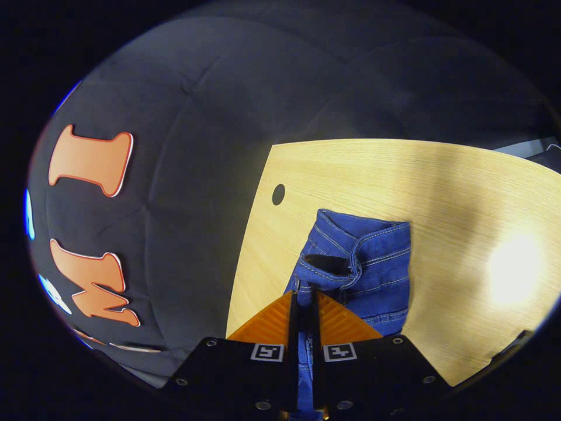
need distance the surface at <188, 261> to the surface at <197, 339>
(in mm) Approx. 446 mm.
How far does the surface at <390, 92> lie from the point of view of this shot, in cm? Approx. 40.9 cm.
